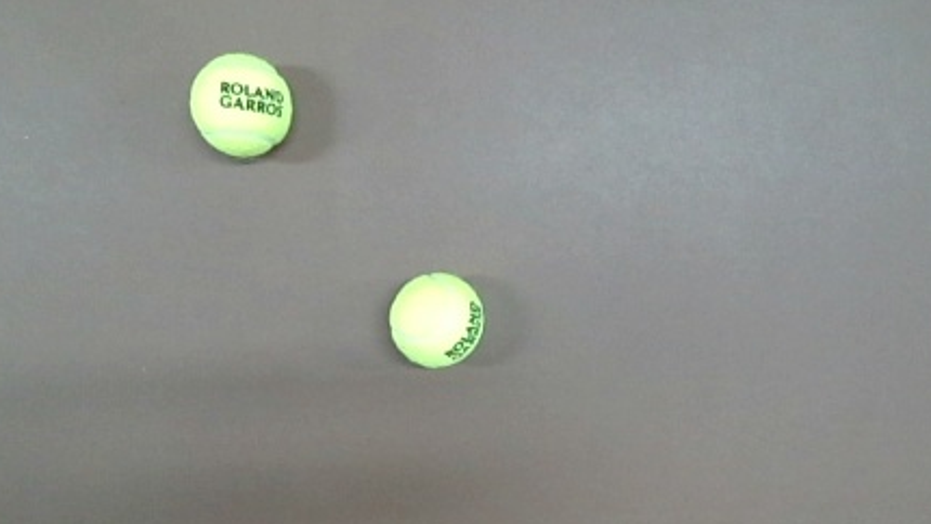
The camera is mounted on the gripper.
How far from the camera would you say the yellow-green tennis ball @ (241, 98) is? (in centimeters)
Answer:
55.4
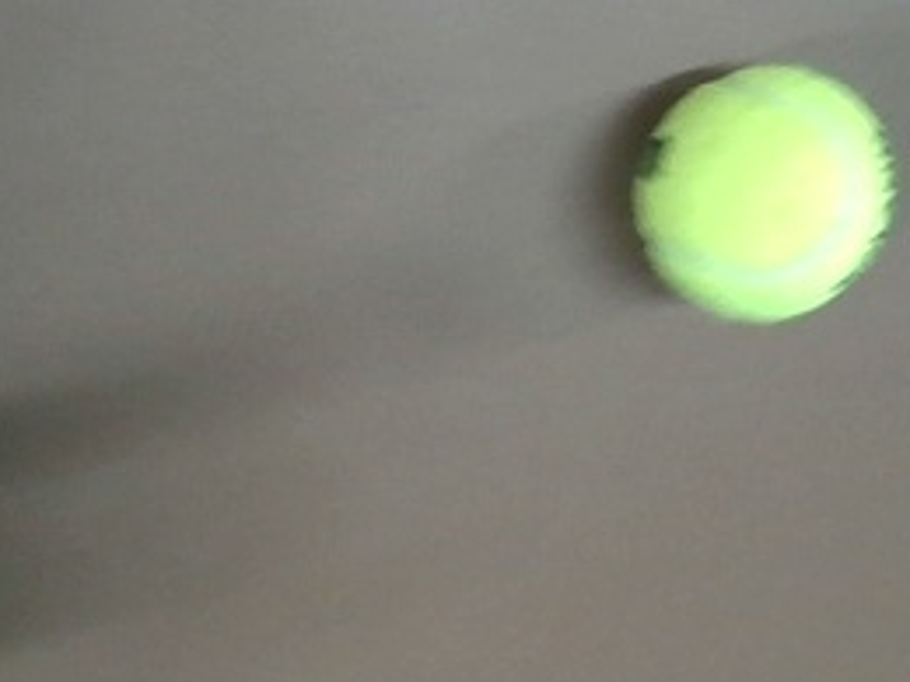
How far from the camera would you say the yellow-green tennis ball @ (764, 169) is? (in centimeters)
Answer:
33.2
